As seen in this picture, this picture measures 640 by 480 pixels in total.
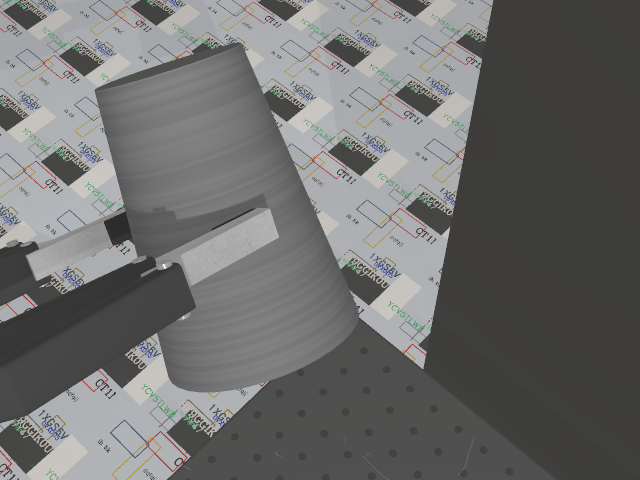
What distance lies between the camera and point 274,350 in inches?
12.52

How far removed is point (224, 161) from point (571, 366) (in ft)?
1.570

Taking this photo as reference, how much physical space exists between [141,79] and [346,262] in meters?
1.400

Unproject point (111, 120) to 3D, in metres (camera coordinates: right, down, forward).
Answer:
(-0.072, -0.041, 0.312)

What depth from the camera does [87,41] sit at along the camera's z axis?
2.009 meters

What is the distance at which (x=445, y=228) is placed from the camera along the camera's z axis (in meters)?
1.728

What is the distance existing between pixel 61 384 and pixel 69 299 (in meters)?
0.033

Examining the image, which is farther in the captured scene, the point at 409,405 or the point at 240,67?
the point at 409,405

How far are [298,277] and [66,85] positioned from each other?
1741 millimetres

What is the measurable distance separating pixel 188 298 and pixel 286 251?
6.6cm

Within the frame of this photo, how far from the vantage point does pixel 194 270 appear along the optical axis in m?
0.278

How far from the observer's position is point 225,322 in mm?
316

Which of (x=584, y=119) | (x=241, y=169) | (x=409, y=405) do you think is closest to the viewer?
(x=241, y=169)

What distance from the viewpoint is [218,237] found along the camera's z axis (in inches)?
11.15

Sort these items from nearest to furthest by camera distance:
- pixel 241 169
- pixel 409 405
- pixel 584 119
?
pixel 241 169 → pixel 584 119 → pixel 409 405

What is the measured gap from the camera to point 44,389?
0.740ft

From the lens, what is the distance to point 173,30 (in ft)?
6.635

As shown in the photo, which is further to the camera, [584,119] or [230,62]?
[584,119]

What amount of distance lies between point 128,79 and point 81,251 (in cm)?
7.4

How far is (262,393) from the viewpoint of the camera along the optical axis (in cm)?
56.2

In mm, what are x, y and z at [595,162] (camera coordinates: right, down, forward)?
(162, -46, 532)

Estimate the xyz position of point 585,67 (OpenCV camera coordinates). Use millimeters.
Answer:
(143, -93, 488)
